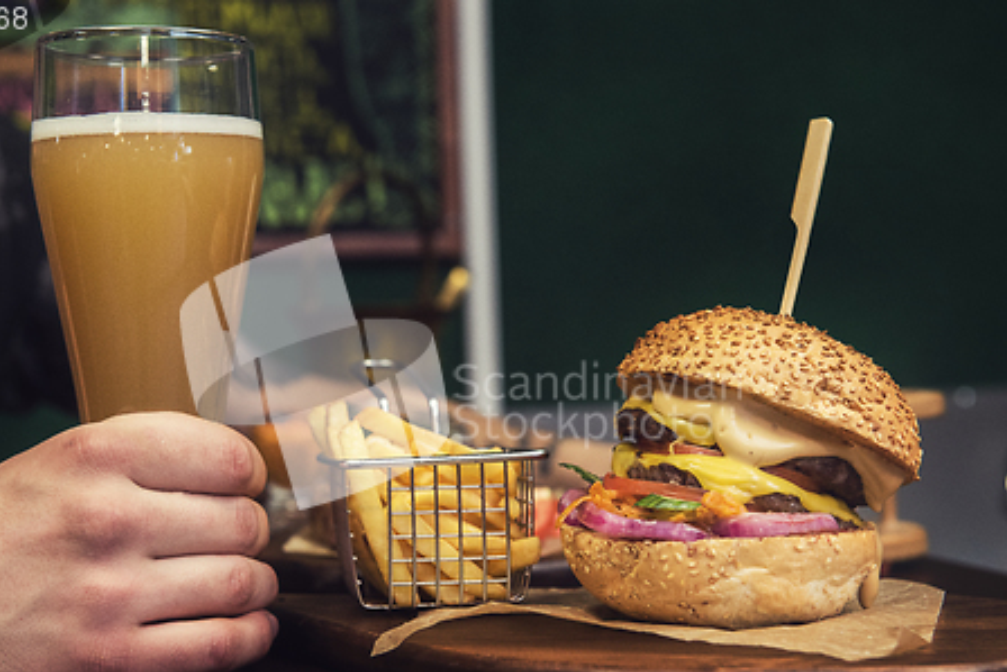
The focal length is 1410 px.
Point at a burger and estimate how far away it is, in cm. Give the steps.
Position in the image: (740, 475)
Edge pixels: (592, 592), (875, 367)
Span in the image = √((875 - 592)² + (592 - 367)²) = 362 px
Real span ≈ 13.2 cm
Distance = focal length × real span / span in the image = 1410 × 13.2 / 362 = 51.4 cm
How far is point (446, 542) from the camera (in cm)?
50.8
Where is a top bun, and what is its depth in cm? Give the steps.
Position in the image: (785, 374)
Edge pixels: (652, 329), (918, 423)
Span in the image = √((918 - 652)² + (423 - 329)²) = 282 px
Real span ≈ 10.3 cm
Distance = focal length × real span / span in the image = 1410 × 10.3 / 282 = 51.5 cm
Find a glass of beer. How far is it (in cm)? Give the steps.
Position in the image: (140, 198)
Edge pixels: (126, 410), (153, 28)
Span in the image = √((153 - 126)² + (410 - 28)²) = 383 px
Real span ≈ 12.7 cm
Distance = focal length × real span / span in the image = 1410 × 12.7 / 383 = 46.8 cm
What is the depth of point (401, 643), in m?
0.461
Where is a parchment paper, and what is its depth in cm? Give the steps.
Position in the image: (830, 634)
Edge pixels: (389, 630), (933, 625)
Span in the image = √((933 - 389)² + (630 - 625)²) = 544 px
Real span ≈ 19.0 cm
Distance = focal length × real span / span in the image = 1410 × 19.0 / 544 = 49.2 cm
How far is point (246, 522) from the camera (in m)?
0.458
